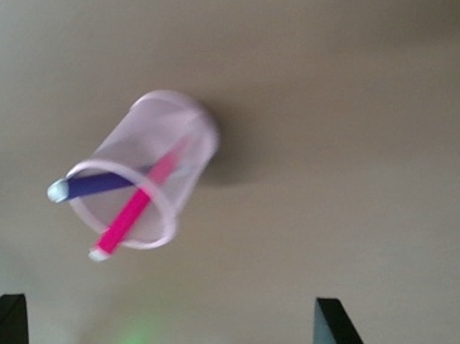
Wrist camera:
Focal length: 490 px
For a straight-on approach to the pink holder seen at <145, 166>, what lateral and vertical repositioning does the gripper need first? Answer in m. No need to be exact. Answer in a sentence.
To point right at the pink holder seen at <145, 166>, I need to shift 0.03 metres to the left and 0.01 metres up.
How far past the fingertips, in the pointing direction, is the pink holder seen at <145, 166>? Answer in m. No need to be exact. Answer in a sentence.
Looking down the gripper's axis, the fingertips are behind the pink holder seen at <145, 166> by 0.19 metres.
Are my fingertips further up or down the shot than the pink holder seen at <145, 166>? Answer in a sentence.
The fingertips are further down in the shot.
